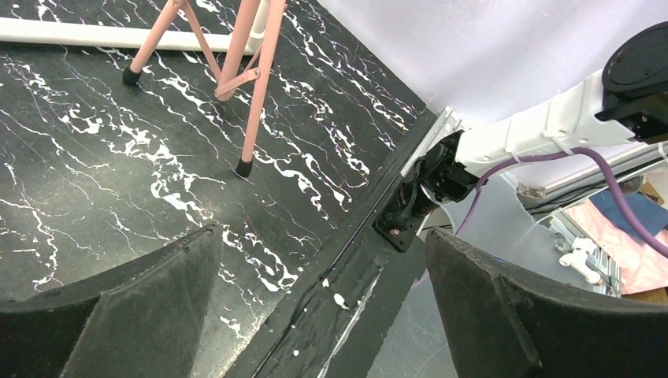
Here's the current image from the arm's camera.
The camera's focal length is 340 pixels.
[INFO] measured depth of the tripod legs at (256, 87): 381 mm
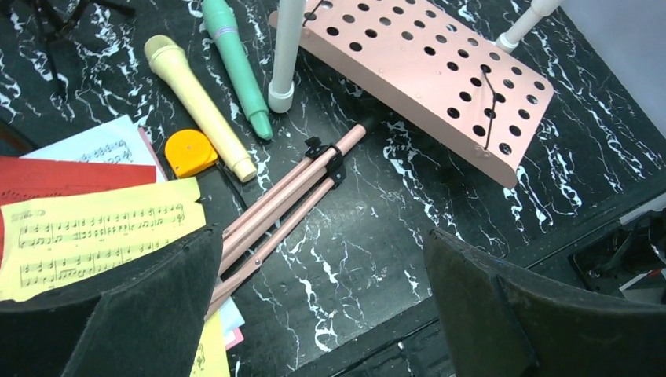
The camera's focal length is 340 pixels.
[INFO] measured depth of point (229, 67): 475 mm
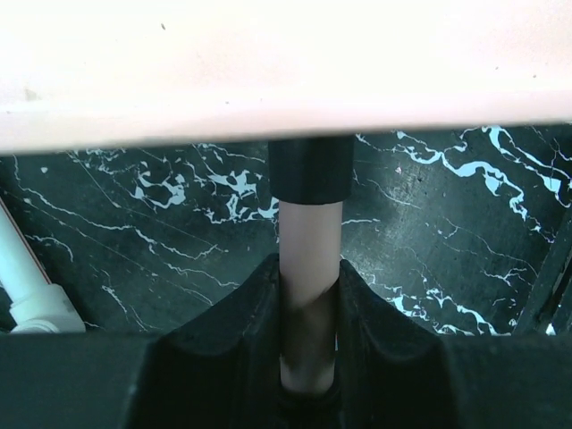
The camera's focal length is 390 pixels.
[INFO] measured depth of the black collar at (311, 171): 109 mm
